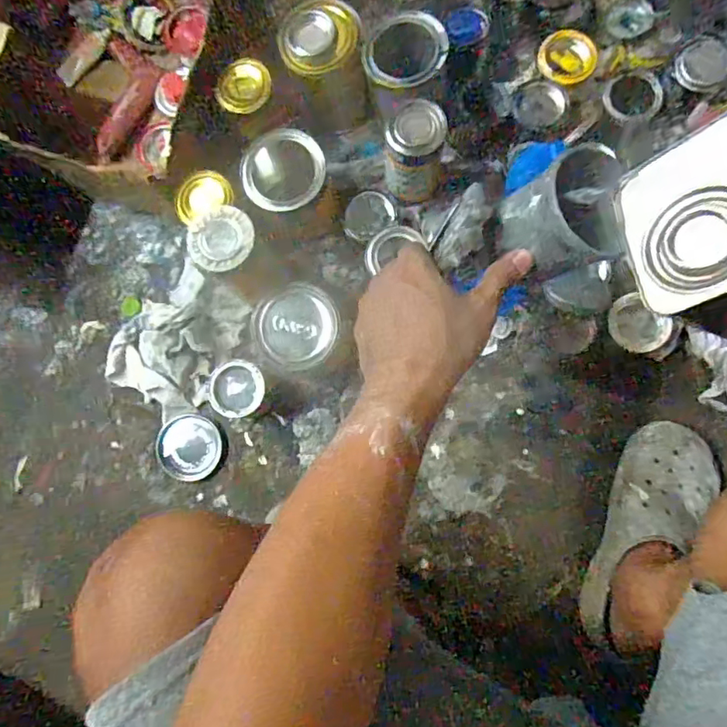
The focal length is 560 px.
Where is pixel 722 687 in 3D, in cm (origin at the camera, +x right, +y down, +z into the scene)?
(24.9, 22.4, 38.5)

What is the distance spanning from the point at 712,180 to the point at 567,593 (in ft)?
1.775

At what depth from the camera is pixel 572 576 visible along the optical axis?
2.297 feet

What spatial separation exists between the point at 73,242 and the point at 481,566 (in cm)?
74.4

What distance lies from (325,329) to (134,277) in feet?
1.147

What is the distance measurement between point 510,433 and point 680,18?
0.589 m

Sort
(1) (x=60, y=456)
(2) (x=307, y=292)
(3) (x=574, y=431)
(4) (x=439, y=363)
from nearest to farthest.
(4) (x=439, y=363) < (2) (x=307, y=292) < (3) (x=574, y=431) < (1) (x=60, y=456)

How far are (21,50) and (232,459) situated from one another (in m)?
0.627

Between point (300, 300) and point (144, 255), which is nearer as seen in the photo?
point (300, 300)

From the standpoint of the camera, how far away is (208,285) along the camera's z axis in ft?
2.567

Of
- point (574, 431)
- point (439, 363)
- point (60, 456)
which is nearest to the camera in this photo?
point (439, 363)

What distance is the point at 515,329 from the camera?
740 millimetres

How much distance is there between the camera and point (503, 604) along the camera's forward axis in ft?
2.347

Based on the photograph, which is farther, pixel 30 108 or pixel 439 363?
pixel 30 108

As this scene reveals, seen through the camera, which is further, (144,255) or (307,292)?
(144,255)

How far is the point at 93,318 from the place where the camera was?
0.806m

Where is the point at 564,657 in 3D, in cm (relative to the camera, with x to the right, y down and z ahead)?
(24.5, 35.8, 67.6)

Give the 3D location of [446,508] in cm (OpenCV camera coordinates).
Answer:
(11.3, 19.6, 75.0)

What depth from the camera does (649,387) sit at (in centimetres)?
70.9

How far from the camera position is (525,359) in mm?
738

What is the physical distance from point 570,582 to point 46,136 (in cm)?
92.8

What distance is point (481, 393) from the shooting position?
0.754 metres

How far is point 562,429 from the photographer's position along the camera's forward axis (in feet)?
2.387
